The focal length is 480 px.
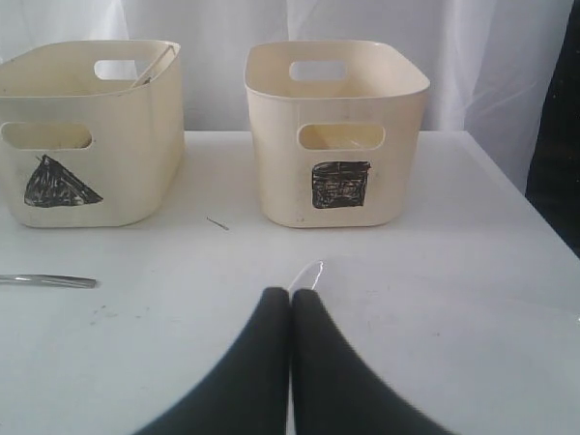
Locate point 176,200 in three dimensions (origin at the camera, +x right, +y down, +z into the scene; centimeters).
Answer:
(-12.5, -1.9, 52.5)

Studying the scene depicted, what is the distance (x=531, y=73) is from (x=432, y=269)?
16.19 inches

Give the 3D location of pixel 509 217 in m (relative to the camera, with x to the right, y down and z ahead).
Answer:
(0.224, 0.000, 0.491)

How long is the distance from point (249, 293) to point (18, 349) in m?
0.172

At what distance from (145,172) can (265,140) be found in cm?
13.1

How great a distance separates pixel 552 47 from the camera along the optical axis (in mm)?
650

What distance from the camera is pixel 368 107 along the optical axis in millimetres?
382

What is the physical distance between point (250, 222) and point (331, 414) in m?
0.423

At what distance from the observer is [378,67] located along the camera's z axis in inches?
22.38

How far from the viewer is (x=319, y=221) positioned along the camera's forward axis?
1.524 ft

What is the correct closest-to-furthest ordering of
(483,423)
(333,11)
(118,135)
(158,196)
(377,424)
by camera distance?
(377,424) → (483,423) → (118,135) → (158,196) → (333,11)

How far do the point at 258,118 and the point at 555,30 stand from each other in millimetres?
477

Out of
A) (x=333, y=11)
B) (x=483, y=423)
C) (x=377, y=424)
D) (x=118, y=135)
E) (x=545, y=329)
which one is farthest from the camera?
(x=333, y=11)

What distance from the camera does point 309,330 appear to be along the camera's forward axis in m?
0.094

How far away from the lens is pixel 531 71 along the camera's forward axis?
669 millimetres

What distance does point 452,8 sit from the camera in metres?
0.666

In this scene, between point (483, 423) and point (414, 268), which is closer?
point (483, 423)

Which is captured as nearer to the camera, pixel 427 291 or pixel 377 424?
pixel 377 424

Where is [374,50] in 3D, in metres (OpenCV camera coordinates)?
(0.103, -0.203, 0.572)

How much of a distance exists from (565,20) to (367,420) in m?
0.728

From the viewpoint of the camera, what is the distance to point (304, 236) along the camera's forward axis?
466 millimetres

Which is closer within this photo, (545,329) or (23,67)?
(545,329)

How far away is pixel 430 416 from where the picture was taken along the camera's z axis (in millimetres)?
305
